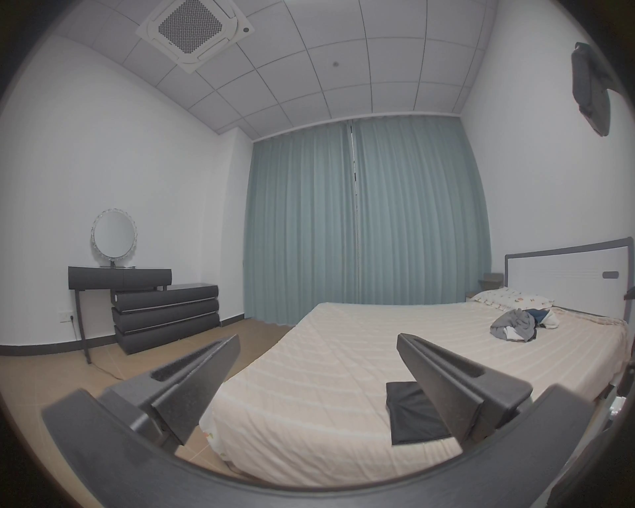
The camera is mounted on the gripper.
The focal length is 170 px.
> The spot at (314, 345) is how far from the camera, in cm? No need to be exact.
75 cm.
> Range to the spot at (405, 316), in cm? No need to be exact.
117 cm.
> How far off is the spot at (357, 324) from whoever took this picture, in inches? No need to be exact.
41 in.
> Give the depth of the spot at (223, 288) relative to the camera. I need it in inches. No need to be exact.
81 in.
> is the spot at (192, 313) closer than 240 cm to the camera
Yes.
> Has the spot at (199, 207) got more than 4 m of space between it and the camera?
No.
